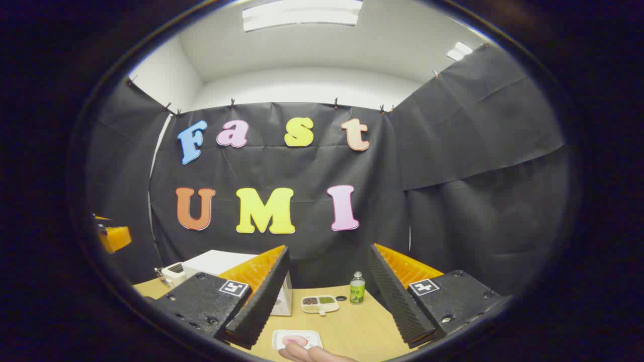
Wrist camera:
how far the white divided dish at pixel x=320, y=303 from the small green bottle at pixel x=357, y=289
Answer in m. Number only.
0.206

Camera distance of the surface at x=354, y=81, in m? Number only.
1.516

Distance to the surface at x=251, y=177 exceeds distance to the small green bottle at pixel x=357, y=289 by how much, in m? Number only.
0.382

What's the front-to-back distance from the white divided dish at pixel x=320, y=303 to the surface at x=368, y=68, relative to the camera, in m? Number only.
1.135

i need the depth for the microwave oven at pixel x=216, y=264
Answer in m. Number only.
0.479

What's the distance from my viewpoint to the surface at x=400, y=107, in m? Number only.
1.012

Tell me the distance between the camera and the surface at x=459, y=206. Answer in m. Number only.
0.570

